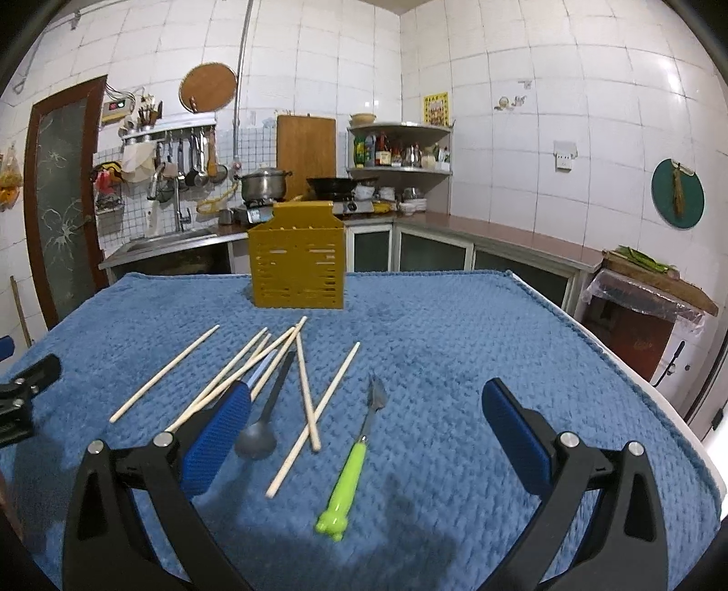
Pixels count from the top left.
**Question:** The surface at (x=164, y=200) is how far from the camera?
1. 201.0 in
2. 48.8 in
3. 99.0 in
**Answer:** 2. 48.8 in

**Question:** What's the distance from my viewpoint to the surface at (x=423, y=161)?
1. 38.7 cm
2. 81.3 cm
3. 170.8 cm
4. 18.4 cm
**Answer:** 3. 170.8 cm

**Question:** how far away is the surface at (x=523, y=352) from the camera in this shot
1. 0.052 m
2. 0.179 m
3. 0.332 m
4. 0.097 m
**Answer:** 3. 0.332 m

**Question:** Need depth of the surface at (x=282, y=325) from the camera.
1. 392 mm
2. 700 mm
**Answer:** 1. 392 mm

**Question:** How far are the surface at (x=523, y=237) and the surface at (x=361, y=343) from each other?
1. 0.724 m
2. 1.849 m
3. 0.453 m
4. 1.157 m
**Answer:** 4. 1.157 m

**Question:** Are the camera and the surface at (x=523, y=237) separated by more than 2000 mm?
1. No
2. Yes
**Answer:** 1. No

